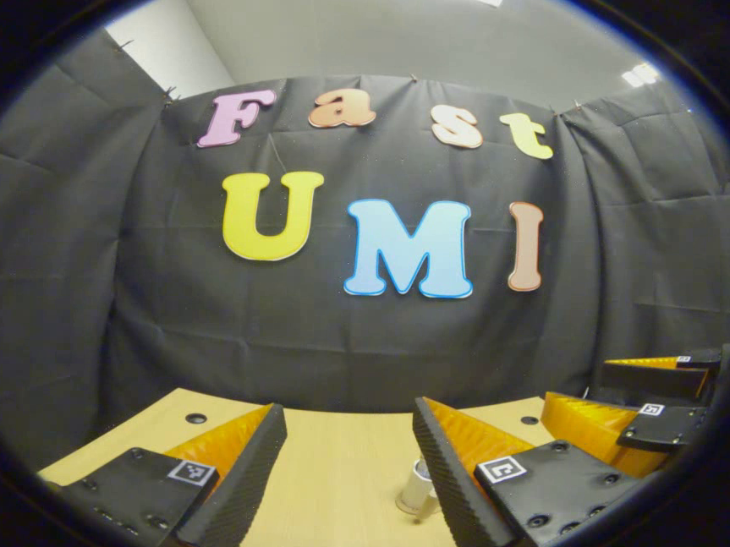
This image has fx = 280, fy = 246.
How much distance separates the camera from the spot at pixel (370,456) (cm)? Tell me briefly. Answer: The depth of the spot at pixel (370,456) is 45.4 centimetres.
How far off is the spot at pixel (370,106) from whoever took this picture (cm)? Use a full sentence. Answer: Seen from the camera, the spot at pixel (370,106) lies at a depth of 74.0 centimetres.
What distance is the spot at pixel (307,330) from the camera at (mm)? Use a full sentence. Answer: The distance from the camera to the spot at pixel (307,330) is 685 millimetres.
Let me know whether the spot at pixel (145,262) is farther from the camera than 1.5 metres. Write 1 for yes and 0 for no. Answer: 0
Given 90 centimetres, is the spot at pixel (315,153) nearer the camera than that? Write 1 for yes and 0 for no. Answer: 1
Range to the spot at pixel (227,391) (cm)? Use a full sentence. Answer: Seen from the camera, the spot at pixel (227,391) lies at a depth of 66.0 centimetres.
